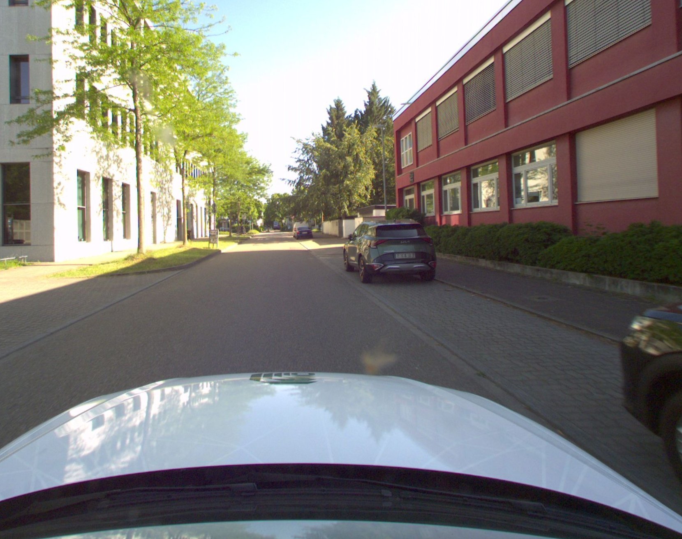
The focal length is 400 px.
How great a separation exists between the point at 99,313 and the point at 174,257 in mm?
10659

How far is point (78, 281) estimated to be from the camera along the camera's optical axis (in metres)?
10.8

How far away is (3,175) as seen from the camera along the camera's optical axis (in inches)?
631

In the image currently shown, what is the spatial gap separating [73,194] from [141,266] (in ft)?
25.9

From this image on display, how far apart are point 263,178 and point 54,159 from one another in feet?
135

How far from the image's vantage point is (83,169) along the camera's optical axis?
18.7 metres

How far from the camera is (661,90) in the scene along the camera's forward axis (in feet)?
29.5

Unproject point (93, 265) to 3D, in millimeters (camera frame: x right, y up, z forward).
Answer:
(-9748, 103, 14429)

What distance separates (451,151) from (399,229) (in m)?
10.7

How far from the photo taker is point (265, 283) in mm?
10524

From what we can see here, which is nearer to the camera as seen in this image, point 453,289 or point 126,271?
point 453,289

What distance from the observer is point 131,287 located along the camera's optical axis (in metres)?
9.90

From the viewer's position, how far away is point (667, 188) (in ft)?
30.6

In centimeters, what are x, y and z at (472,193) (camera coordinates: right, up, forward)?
(543, 323, 1781)

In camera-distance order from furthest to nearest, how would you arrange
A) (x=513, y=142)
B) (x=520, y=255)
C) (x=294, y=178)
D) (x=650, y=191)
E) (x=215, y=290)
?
1. (x=294, y=178)
2. (x=513, y=142)
3. (x=520, y=255)
4. (x=650, y=191)
5. (x=215, y=290)

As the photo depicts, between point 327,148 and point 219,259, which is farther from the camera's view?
point 327,148

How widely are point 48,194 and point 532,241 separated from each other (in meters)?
18.8

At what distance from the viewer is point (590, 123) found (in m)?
10.8

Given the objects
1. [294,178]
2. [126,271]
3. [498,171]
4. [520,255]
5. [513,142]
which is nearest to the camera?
[520,255]

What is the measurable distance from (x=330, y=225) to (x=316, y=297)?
40125 millimetres

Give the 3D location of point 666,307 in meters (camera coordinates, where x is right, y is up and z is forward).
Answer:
(1.88, -0.20, 2.74)

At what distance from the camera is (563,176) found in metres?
12.2

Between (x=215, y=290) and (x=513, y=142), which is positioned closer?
(x=215, y=290)
